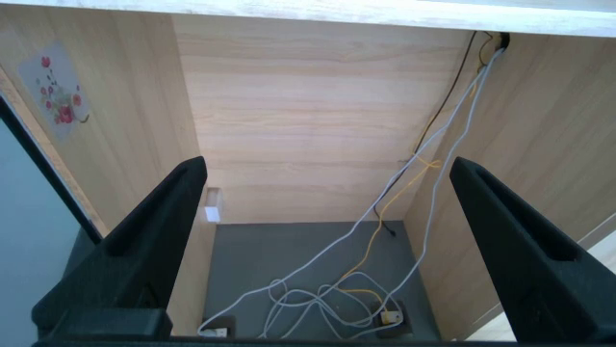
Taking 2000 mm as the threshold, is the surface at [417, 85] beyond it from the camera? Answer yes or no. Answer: no
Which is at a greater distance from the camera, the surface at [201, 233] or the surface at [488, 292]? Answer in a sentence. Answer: That would be the surface at [201, 233].
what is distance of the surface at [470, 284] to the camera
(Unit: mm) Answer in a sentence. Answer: I'd say 859 mm.
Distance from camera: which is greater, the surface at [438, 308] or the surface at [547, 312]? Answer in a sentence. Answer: It's the surface at [438, 308].
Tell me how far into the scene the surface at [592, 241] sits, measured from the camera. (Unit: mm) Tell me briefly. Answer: Maybe 552 mm.
